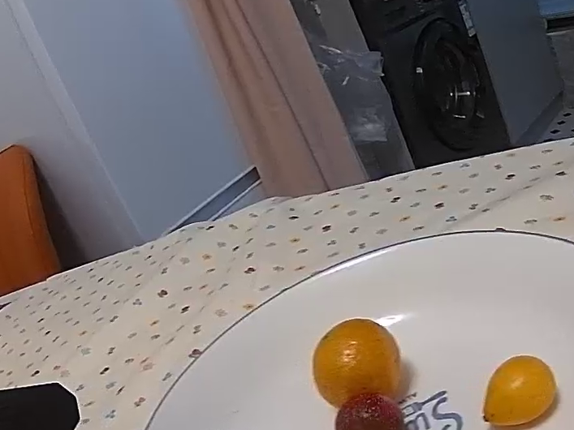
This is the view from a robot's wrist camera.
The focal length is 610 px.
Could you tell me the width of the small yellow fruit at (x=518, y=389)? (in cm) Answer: 2.6 cm.
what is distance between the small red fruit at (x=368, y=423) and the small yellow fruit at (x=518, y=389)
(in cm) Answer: 5.5 cm.
